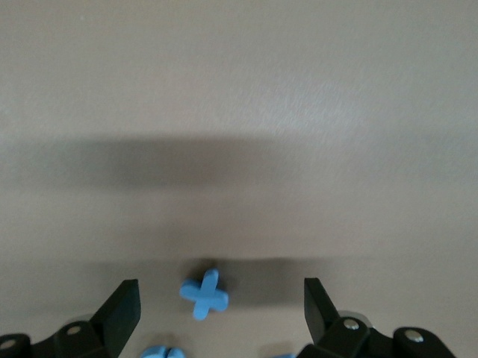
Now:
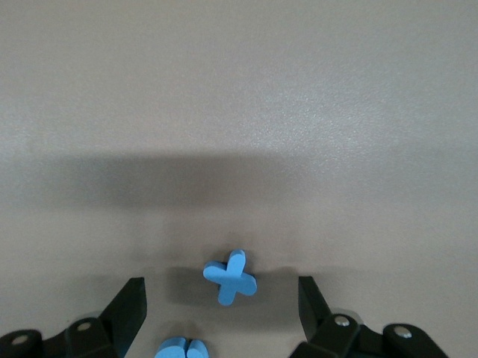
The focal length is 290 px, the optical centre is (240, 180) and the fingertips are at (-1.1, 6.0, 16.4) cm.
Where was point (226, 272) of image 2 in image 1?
[199, 291]
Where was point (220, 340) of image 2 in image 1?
[197, 348]
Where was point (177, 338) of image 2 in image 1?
[157, 347]
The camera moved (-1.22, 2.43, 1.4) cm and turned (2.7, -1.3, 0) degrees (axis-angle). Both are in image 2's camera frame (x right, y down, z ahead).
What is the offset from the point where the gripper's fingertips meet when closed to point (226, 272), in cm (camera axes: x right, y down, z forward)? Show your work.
Same point in image 1: (199, 291)
Lens distortion: small
Without the rotation = (199, 291) rotated by (-2.7, 1.3, 0) degrees = (205, 307)
Disparity in y = 307 − 272 = 35 px
Pixels from centre = 307 − 180 = 127 px
Depth = (focal length × move down − pixels from centre × move ahead) / disparity = (290 × 2.43 − 127 × 1.4) / 35 = (704.7 − 177.8) / 35 = 526.9 / 35 = 15.1 cm
Right of the camera = (x − centre x) × depth / focal length = (226 − 240) × 15.1 / 290 = -0.7 cm
Down from the camera = (y − centre y) × depth / focal length = (272 − 180) × 15.1 / 290 = 4.8 cm
From the fingertips = (right, down, depth) − fingertips = (-0.7, 4.8, 15.1) − (-1.1, 6.0, 16.4) = (0.4, -1.2, -1.3) cm
Would closing now pinch that exact spot? maybe
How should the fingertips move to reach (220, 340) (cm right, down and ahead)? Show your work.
Same point in image 1: (197, 348)
Lens distortion: small
Without the rotation = (197, 348) rotated by (-2.7, 1.3, 0) degrees = (203, 366)
Disparity in y = 366 − 340 = 26 px
Pixels from centre = 366 − 180 = 186 px
Depth = (focal length × move down − pixels from centre × move ahead) / disparity = (290 × 2.43 − 186 × 1.4) / 26 = (704.7 − 260.4) / 26 = 444.3 / 26 = 17.1 cm
Right of the camera ≈ -1.2 cm
Down from the camera ≈ 9.6 cm
From the fingertips = (right, down, depth) − fingertips = (-1.2, 9.6, 17.1) − (-1.1, 6.0, 16.4) = (-0.1, 3.6, 0.7) cm
Would closing now pinch that exact spot? no
